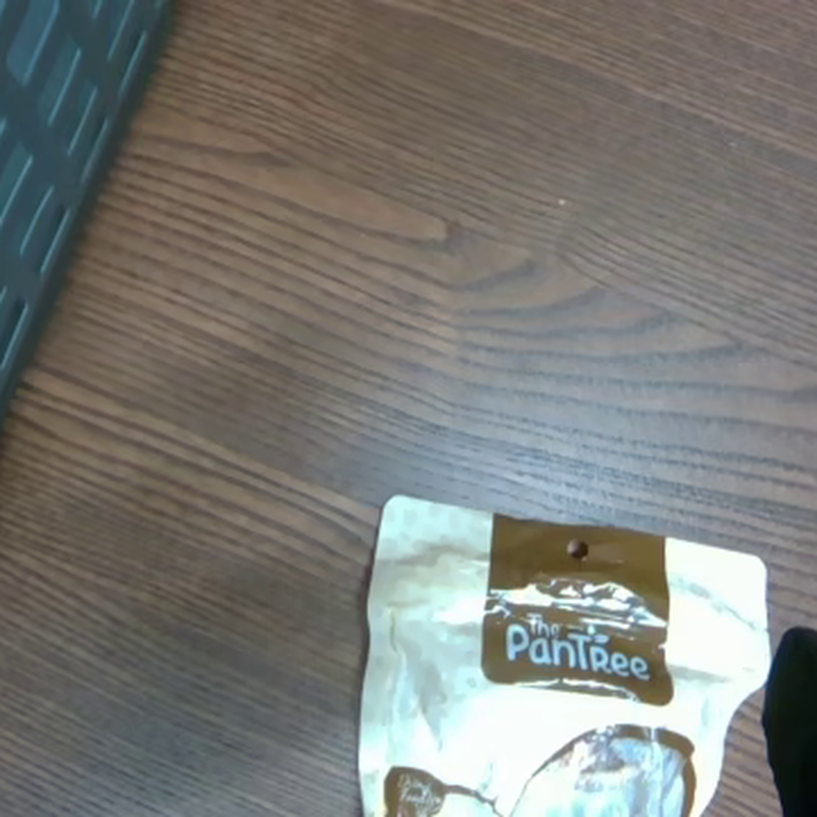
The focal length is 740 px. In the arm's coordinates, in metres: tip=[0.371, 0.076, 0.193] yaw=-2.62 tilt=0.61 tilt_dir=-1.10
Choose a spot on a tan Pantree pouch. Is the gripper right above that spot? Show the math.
Tan Pantree pouch: at (570, 661)
Where the gripper would land: (338, 570)
Error right in the image ≈ 0.087 m
Error up in the image ≈ -0.031 m
Image right, in the arm's axes = (cos(yaw), sin(yaw)) = (cos(-2.62), sin(-2.62)) = (-0.867, -0.498)
Image up, in the arm's axes = (-sin(yaw), cos(yaw)) = (0.498, -0.867)
Move = error right × image right + error up × image up = 0.087 × (-0.867, -0.498) + (-0.031) × (0.498, -0.867) = (-0.091, -0.016) m
Target = tip + move = (0.371, 0.076) + (-0.091, -0.016) = (0.280, 0.060) m
Distance to move = √((-0.091)² + (-0.016)²) = 0.092 m
Lined up (within 0.02 m)? 0.092 ≥ 0.02, so no
